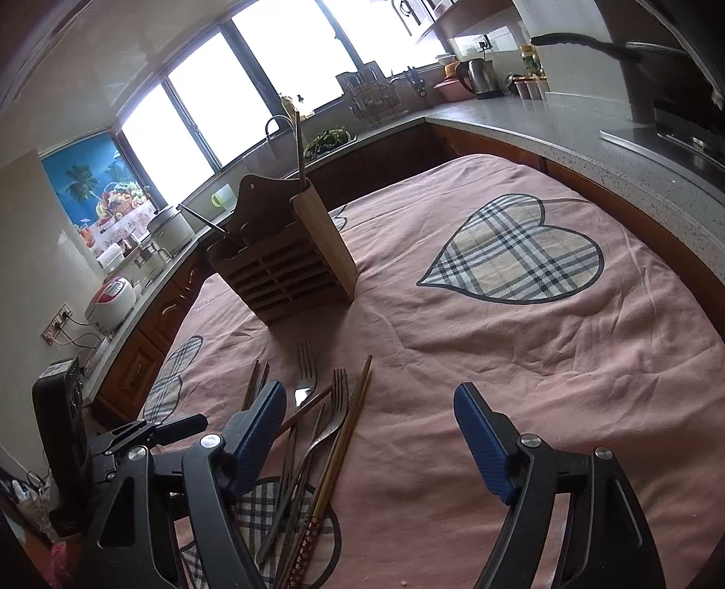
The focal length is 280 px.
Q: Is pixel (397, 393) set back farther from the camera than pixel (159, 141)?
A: no
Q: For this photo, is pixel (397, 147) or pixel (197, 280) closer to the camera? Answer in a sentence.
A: Out of pixel (397, 147) and pixel (197, 280), closest to the camera is pixel (397, 147).
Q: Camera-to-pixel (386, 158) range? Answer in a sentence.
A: The estimated depth of pixel (386, 158) from the camera is 1200 mm.
